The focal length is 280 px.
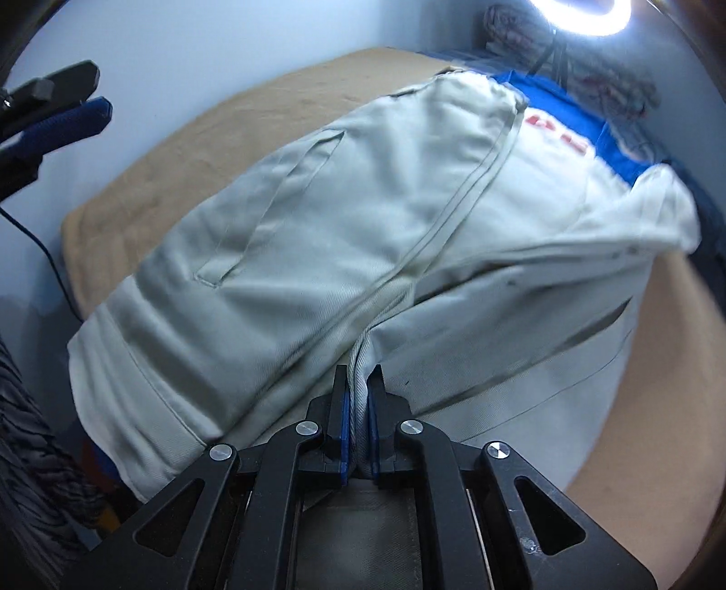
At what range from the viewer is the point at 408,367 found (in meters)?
0.115

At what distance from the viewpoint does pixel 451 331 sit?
11.8 centimetres

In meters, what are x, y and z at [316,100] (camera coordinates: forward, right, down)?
(0.272, -0.052, -0.244)

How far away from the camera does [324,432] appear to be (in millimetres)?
80

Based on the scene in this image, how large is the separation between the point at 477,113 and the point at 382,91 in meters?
0.163

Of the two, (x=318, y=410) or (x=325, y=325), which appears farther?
(x=325, y=325)

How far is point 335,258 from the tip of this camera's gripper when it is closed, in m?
0.060

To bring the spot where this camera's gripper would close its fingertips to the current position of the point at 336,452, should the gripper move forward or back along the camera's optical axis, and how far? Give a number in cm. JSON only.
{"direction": "back", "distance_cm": 5.6}

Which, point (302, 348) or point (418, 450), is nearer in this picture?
point (418, 450)

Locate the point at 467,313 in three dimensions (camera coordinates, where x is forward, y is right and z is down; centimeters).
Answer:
(11.9, 4.8, 0.5)

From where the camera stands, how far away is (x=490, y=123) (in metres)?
0.183

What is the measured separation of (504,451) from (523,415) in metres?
0.059

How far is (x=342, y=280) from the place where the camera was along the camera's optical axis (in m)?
0.128

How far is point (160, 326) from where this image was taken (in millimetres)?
115

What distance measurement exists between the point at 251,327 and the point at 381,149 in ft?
0.484

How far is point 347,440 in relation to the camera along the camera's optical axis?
0.255 ft

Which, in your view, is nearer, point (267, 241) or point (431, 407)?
point (431, 407)

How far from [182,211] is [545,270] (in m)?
0.256

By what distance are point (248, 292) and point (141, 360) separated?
71 mm

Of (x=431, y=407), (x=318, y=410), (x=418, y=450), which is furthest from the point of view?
(x=431, y=407)

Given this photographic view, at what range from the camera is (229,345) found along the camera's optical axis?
11.2 centimetres

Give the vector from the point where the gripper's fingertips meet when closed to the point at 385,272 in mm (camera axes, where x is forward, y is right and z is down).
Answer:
(3, 11, -51)

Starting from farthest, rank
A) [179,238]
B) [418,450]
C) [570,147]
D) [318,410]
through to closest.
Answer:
[570,147], [179,238], [318,410], [418,450]

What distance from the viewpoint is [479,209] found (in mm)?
153

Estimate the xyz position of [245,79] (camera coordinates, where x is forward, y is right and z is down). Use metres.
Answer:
(0.311, -0.183, -0.356)

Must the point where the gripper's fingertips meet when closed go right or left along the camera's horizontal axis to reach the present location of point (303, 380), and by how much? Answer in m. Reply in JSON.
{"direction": "left", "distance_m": 0.025}

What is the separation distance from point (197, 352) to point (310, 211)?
3.79 inches
